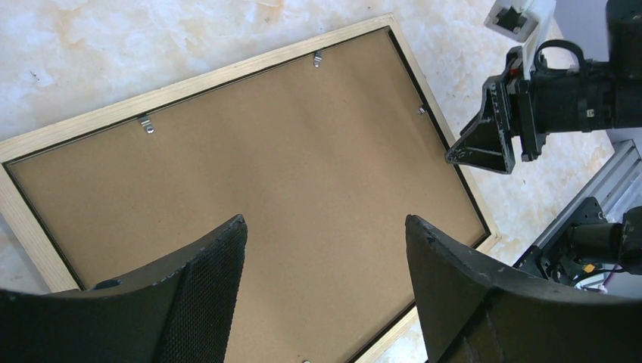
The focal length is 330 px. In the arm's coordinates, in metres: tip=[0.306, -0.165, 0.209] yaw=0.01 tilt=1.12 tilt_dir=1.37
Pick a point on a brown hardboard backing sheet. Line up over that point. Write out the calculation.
Brown hardboard backing sheet: pixel (303, 149)
Going straight down, the gripper lands at: (249, 237)
Error right in the image ≈ 0.054 m
Error up in the image ≈ 0.096 m
Image right, in the arm's axes = (cos(yaw), sin(yaw)) = (cos(0.01), sin(0.01)) = (1.000, 0.010)
Image up, in the arm's axes = (-sin(yaw), cos(yaw)) = (-0.010, 1.000)
Move = error right × image right + error up × image up = 0.054 × (1.000, 0.010) + 0.096 × (-0.010, 1.000) = (0.053, 0.097) m
Target = tip + move = (0.306, -0.165) + (0.053, 0.097) = (0.359, -0.068) m
Distance to move = √(0.053² + 0.097²) = 0.111 m
Lined up before moving (within 0.02 m)? 0.111 ≥ 0.02, so no
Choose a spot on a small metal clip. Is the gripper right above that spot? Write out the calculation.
Small metal clip: pixel (145, 122)
Going straight down, the gripper lands at: (249, 237)
Error right in the image ≈ -0.101 m
Error up in the image ≈ 0.101 m
Image right, in the arm's axes = (cos(yaw), sin(yaw)) = (cos(0.01), sin(0.01)) = (1.000, 0.010)
Image up, in the arm's axes = (-sin(yaw), cos(yaw)) = (-0.010, 1.000)
Move = error right × image right + error up × image up = -0.101 × (1.000, 0.010) + 0.101 × (-0.010, 1.000) = (-0.102, 0.100) m
Target = tip + move = (0.306, -0.165) + (-0.102, 0.100) = (0.204, -0.065) m
Distance to move = √((-0.102)² + 0.100²) = 0.143 m
Lined up (within 0.02 m)? 0.143 ≥ 0.02, so no
